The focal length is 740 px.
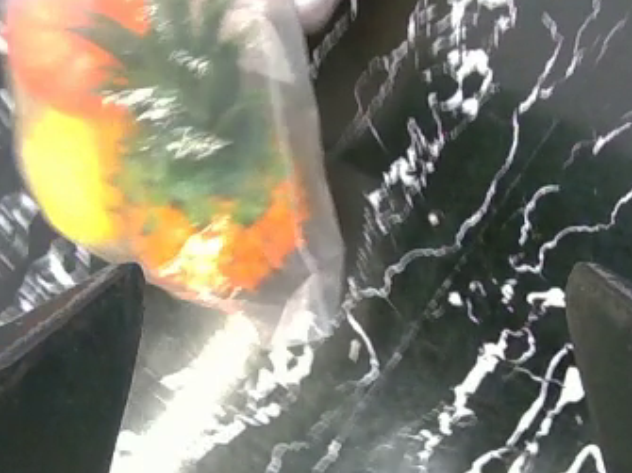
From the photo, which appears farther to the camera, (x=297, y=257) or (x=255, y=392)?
(x=255, y=392)

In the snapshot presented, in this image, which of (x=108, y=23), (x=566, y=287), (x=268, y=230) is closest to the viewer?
(x=108, y=23)

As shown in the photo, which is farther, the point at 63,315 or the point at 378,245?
the point at 378,245

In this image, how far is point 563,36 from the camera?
0.440 m

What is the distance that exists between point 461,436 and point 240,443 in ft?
0.412

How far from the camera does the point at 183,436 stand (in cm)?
44.3

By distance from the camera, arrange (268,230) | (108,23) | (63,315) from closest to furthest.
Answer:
1. (63,315)
2. (108,23)
3. (268,230)

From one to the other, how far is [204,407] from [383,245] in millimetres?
141

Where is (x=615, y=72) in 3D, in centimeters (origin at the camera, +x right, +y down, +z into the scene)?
(18.0, -9.9, 42.8)

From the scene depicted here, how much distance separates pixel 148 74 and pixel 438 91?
7.25 inches

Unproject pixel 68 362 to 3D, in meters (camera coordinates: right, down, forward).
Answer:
(-0.037, 0.019, 0.116)

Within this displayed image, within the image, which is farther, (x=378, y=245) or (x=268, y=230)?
(x=378, y=245)

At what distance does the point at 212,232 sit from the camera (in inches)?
14.92

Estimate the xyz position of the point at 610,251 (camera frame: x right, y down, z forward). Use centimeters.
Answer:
(16.6, 0.9, 40.9)

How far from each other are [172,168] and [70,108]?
6.0 centimetres

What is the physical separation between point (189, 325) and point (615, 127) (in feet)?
0.920

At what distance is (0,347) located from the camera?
0.341 ft

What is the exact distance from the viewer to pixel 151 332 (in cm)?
45.9

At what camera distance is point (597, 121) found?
0.425m

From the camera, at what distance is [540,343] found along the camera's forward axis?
1.340 feet

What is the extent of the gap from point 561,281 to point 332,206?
0.137 m

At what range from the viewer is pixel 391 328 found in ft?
1.404

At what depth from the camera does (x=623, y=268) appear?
1.332 ft
